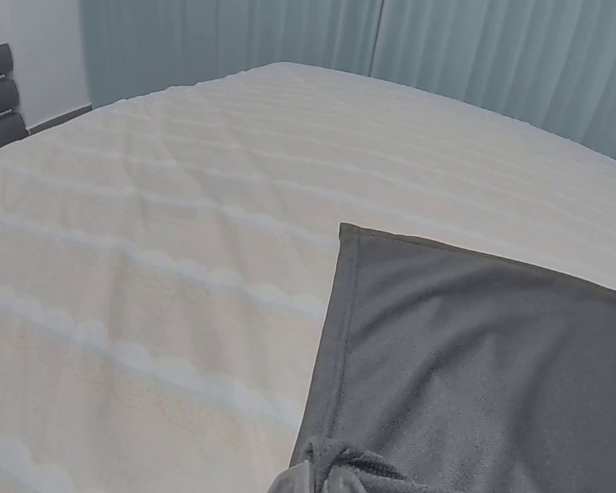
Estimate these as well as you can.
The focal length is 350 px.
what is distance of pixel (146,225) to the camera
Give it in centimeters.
27 cm
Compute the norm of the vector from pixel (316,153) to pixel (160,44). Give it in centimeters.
189 cm
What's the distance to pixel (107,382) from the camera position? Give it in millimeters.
154 mm
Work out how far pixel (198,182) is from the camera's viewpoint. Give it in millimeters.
340 mm
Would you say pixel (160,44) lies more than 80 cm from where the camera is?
yes
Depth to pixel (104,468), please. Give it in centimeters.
12 cm
